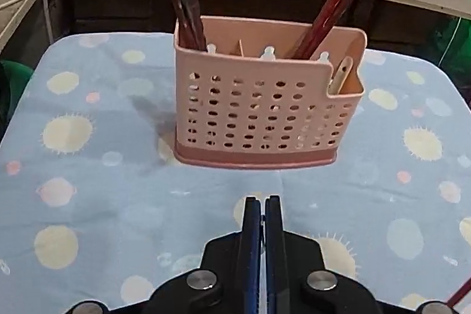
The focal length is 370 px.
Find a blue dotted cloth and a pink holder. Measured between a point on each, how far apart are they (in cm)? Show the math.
Blue dotted cloth: pixel (89, 207), depth ≈ 33.0 cm
Pink holder: pixel (246, 109), depth ≈ 34.5 cm
Offset in the image plane ≈ 18.5 cm
Depth offset = 34.5 − 33.0 = 1.5 cm
Straight-line distance = √(offset in the image plane² + depth offset²) = √(18.5² + 1.5²) = 18.6 cm
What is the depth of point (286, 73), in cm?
31.7
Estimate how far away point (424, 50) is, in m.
1.110
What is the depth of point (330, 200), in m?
0.388
